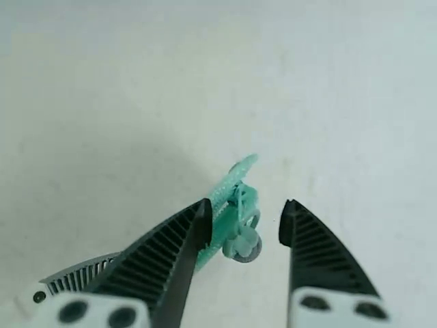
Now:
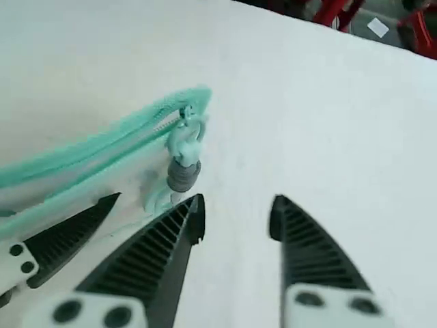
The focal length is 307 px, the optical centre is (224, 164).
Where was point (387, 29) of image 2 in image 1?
out of view
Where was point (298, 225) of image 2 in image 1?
on the gripper
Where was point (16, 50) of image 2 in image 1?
[56, 85]
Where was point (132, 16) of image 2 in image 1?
[162, 21]
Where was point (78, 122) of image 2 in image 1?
[127, 153]
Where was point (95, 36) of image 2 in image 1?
[129, 54]
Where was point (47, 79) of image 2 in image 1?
[91, 112]
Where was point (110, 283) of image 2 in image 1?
on the gripper
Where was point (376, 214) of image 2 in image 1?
out of view
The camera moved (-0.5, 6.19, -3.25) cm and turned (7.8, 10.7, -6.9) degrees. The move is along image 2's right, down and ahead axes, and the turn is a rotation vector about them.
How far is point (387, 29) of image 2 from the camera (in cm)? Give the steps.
Same point in image 1: out of view, so can't triangulate
Depth by eye ≈ 174.5 cm
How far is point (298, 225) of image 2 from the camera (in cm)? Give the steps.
Same point in image 1: it moves with the camera, so can't triangulate
Depth by eye ≈ 11.4 cm
